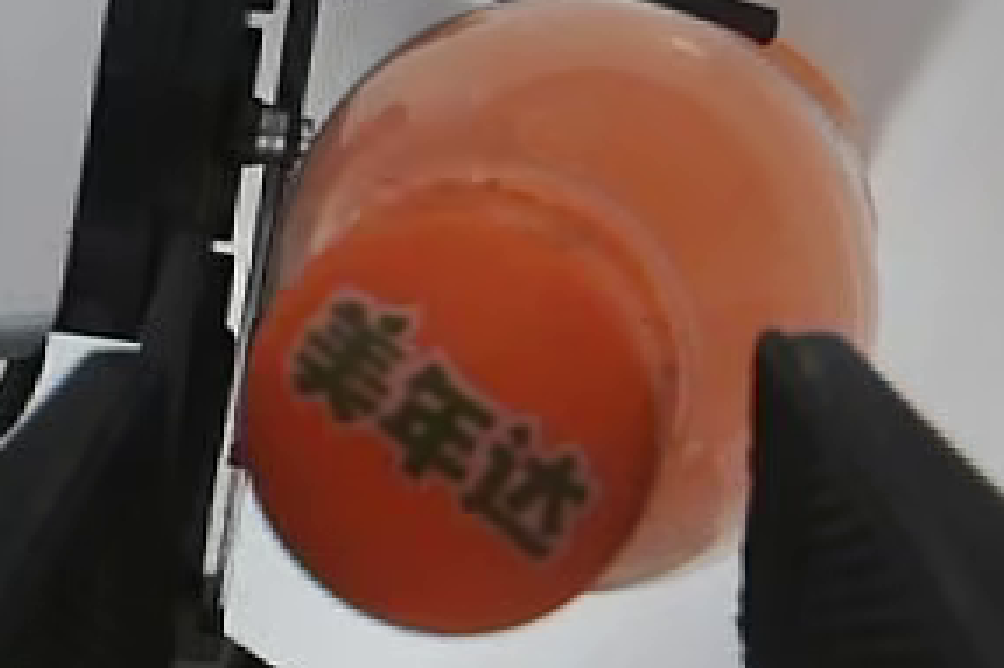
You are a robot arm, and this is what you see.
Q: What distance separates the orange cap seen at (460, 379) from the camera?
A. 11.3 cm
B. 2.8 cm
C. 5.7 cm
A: A.
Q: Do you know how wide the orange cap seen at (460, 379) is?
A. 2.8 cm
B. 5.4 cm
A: A.
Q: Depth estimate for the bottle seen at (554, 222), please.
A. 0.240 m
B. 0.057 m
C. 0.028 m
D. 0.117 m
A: D.
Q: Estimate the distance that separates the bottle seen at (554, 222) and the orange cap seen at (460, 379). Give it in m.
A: 0.013 m
